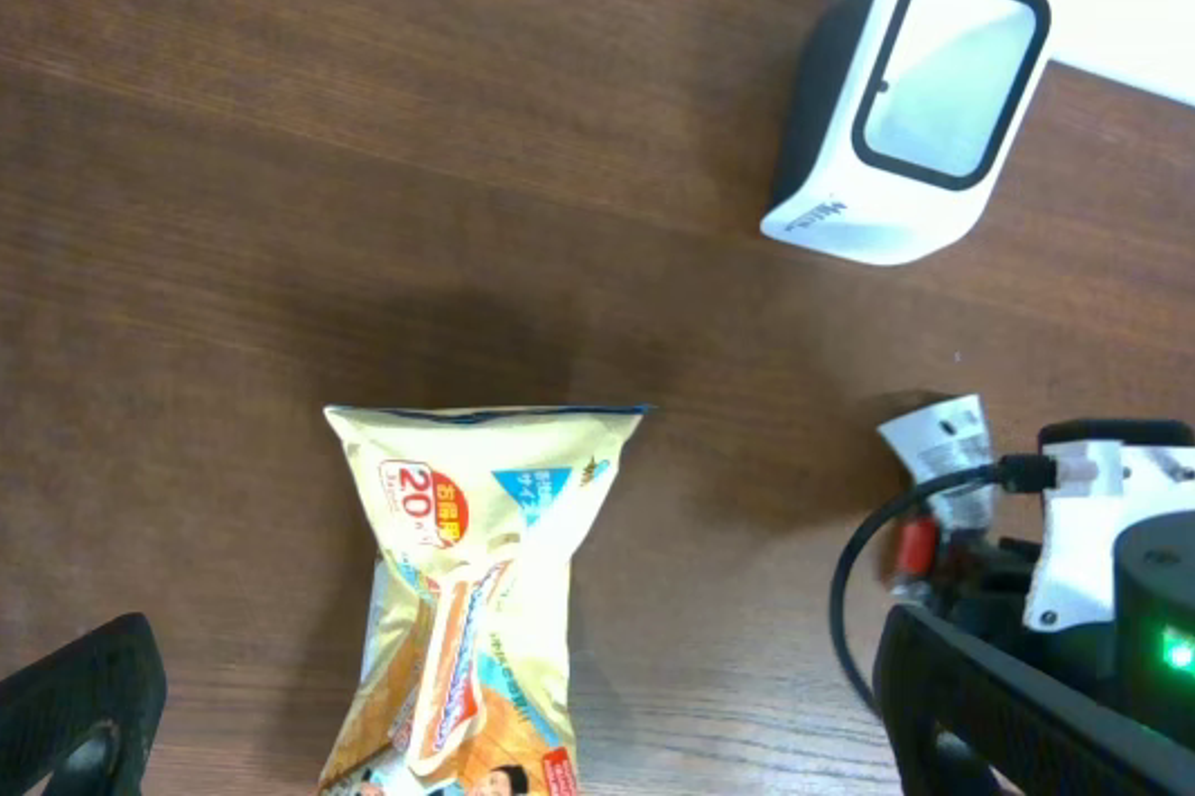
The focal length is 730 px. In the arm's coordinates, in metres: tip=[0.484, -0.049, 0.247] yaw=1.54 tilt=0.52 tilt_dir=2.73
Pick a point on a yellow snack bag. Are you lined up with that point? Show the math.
Yellow snack bag: at (485, 480)
Where the gripper would land: (421, 494)
Gap right in the picture ≈ 0.026 m
Gap up in the picture ≈ 0.004 m
Picture right, in the arm's axes = (cos(yaw), sin(yaw)) = (cos(1.54), sin(1.54)) = (0.031, 1.000)
Picture up, in the arm's axes = (-sin(yaw), cos(yaw)) = (-1.000, 0.031)
Move = gap right * picture right + gap up * picture up = 0.026 * (0.031, 1.000) + 0.004 * (-1.000, 0.031) = (-0.003, 0.026) m
Target = tip + move = (0.484, -0.049) + (-0.003, 0.026) = (0.481, -0.023) m
Distance to move = sqrt((-0.003)^2 + 0.026^2) = 0.026 m
Lined up (within 0.02 m)? 0.026 >= 0.02, so no
